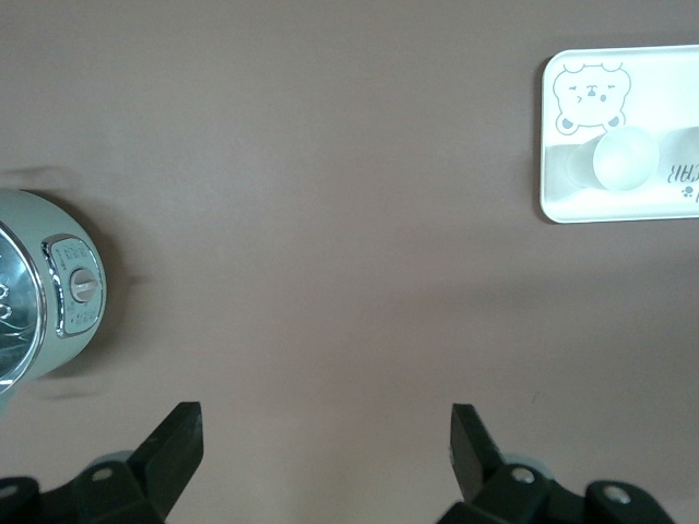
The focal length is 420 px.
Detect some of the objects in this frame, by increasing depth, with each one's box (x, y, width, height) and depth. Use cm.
1. light green air fryer: [0, 189, 106, 226], 46.5 cm
2. white cup: [567, 127, 93, 64], 49.7 cm
3. white rectangular tray: [541, 46, 158, 177], 55.3 cm

